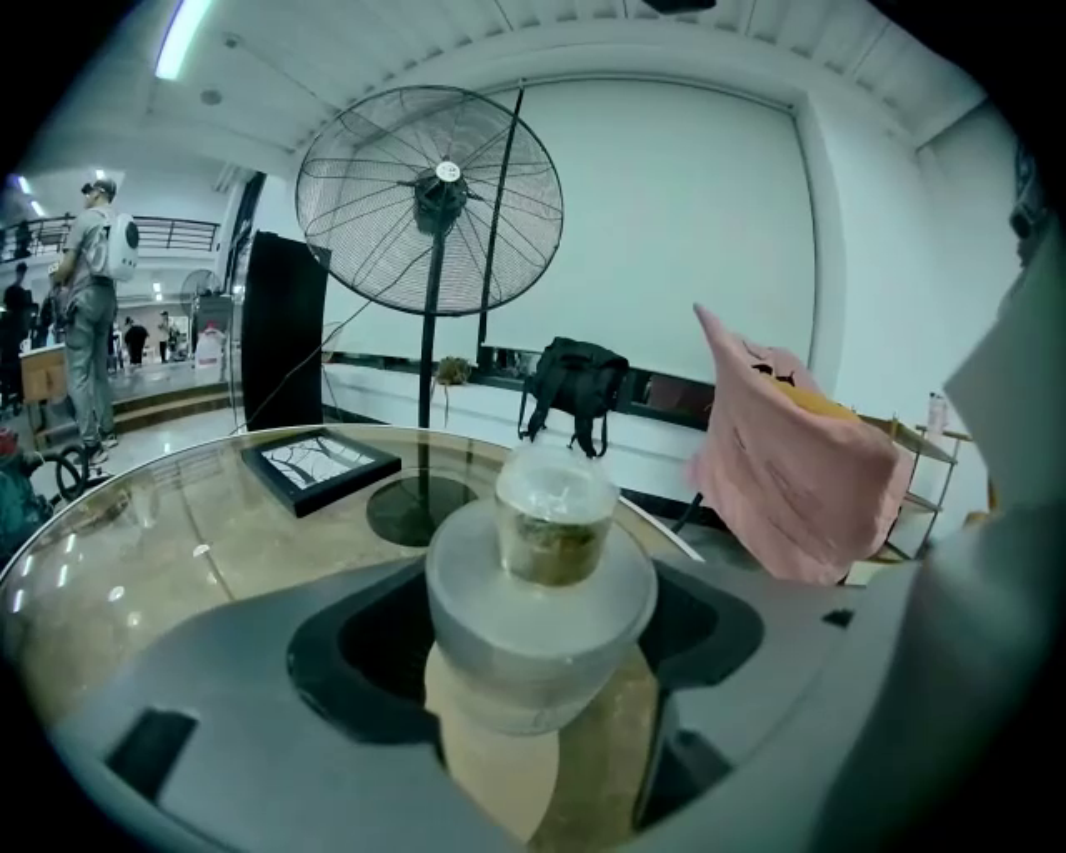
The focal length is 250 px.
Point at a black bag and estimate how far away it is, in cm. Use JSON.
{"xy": [572, 382], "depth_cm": 108.7}
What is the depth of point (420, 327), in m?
1.54
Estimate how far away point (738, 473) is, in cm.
57.3
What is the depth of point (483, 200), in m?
0.59
